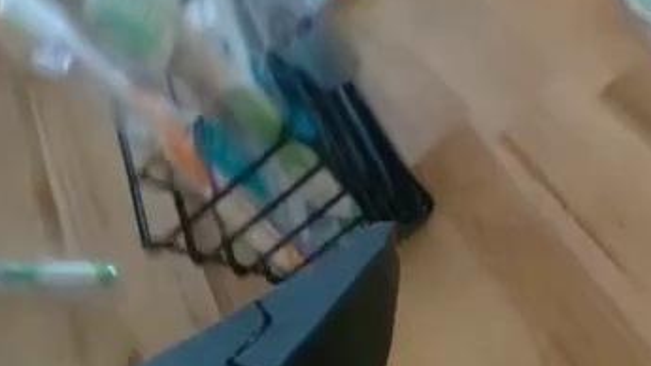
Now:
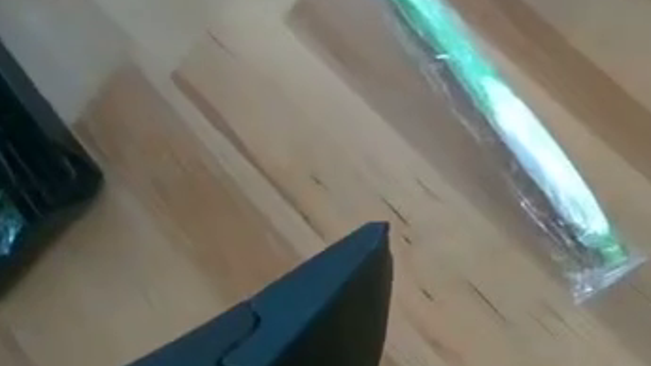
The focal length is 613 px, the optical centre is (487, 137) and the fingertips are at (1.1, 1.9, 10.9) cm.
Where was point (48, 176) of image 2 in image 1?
[403, 194]
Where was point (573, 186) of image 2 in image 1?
out of view
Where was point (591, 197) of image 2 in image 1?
out of view
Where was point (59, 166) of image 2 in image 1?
[410, 190]
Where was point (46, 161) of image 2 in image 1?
[404, 183]
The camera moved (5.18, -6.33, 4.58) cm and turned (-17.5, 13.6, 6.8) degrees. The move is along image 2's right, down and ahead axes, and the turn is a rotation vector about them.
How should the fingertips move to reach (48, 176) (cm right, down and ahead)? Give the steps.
In image 1: (403, 194)
Lens distortion: small
Corrected for the turn = (403, 194) rotated by (17.5, -13.6, -6.8) degrees = (240, 21)
Shift in x = 240 - 48 = 192 px
Pixels from centre = 240 - 487 = -247 px
Depth = (focal length * move right - pixels from centre * move ahead) / shift = (613 * 5.18 - (-247) * 4.58) / 192 = (3175.34 - (-1131.26)) / 192 = 4306.6 / 192 = 22.4 cm
Right of the camera ≈ -16.3 cm
Down from the camera ≈ 1.5 cm
From the fingertips = (right, down, depth) - fingertips = (-16.3, 1.5, 22.4) - (1.1, 1.9, 10.9) = (-17.4, -0.4, 11.5) cm
Between the fingers? no
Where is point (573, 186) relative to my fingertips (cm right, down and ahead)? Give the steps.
In image 1: out of view, so can't triangulate
Depth ≈ 19.2 cm
Right of the camera = (x - centre x) * depth / focal length = (573 - 487) * 19.2 / 613 = 2.7 cm
Down from the camera = (y - centre y) * depth / focal length = (186 - 137) * 19.2 / 613 = 1.5 cm
From the fingertips = (right, down, depth) - fingertips = (2.7, 1.5, 19.2) - (1.1, 1.9, 10.9) = (1.6, -0.4, 8.3) cm
Between the fingers? no
